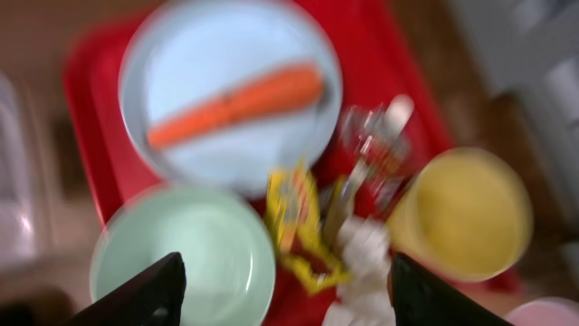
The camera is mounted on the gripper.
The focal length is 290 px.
What is the depth value of the light blue bowl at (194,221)? Round it.
9 inches
Is the robot's tool lined up with the light blue bowl, allowing 2 inches of error?
no
How much space is there between your fingertips and the yellow cup? Round it.
7 inches
